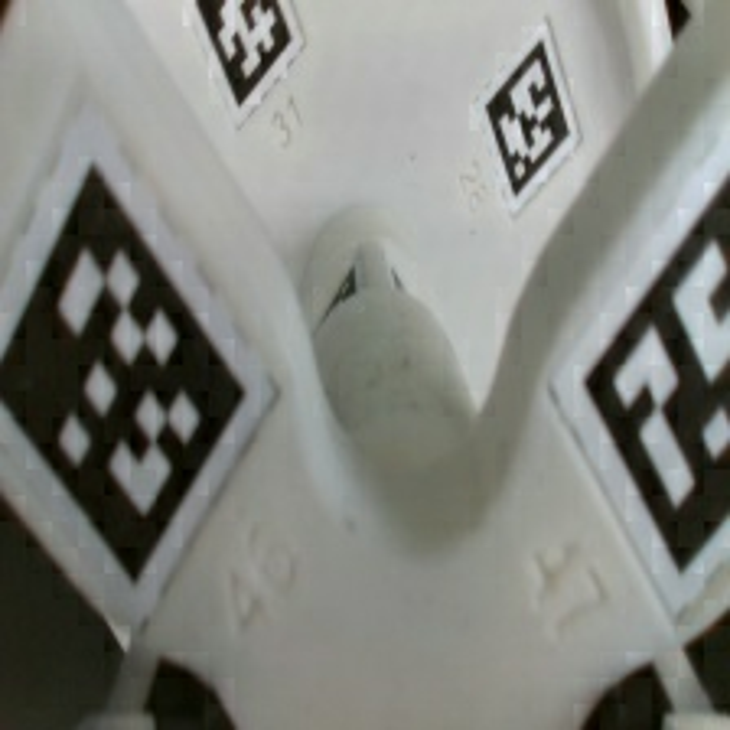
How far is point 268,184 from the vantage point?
0.165 meters

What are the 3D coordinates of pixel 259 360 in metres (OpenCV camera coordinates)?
(-0.012, 0.000, 0.055)

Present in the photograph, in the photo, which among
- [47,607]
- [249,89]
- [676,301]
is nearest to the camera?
[676,301]

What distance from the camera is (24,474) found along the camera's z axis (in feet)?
0.188

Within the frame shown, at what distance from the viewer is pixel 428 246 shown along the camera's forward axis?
0.568 ft

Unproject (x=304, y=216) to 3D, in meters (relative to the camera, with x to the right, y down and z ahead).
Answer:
(-0.021, -0.026, 0.168)

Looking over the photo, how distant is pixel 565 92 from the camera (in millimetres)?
167

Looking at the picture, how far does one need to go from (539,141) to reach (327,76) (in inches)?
2.75

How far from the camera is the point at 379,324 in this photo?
0.318 feet

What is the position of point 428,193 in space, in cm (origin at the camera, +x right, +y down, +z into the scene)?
(1.9, -3.1, 17.0)

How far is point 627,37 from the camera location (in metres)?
0.163

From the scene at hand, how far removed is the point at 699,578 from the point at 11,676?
229mm

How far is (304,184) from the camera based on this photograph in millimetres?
166

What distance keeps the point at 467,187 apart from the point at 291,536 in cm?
12.5

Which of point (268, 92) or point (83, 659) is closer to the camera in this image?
point (268, 92)

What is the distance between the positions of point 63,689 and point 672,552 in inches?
8.48

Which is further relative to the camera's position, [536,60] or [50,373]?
[536,60]

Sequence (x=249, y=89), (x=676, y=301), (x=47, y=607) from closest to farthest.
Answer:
(x=676, y=301) → (x=249, y=89) → (x=47, y=607)

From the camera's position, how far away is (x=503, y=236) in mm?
175

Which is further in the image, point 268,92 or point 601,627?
point 268,92

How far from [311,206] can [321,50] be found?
1.08 inches

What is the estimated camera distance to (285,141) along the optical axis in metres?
0.163
